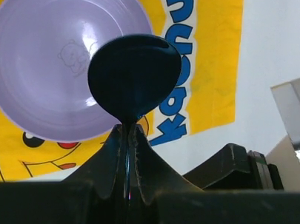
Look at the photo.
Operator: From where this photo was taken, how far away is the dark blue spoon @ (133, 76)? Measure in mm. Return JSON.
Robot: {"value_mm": 129}
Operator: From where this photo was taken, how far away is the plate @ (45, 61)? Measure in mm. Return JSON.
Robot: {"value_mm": 334}
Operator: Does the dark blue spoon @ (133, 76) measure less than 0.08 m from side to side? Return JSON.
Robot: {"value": true}
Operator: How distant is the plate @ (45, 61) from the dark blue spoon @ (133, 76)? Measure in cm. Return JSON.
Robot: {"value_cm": 22.9}
